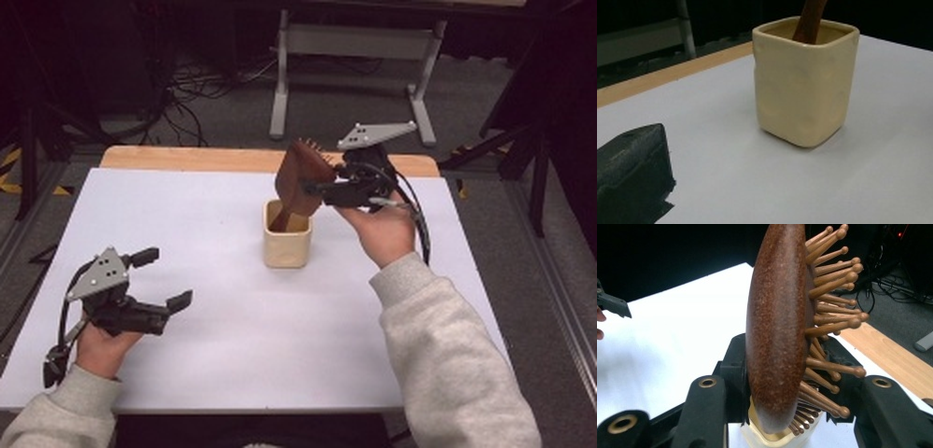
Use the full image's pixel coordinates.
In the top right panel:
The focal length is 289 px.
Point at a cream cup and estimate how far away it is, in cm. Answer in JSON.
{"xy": [804, 78], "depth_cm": 24.7}
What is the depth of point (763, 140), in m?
0.310
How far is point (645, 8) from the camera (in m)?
1.805
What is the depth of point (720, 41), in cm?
221.4
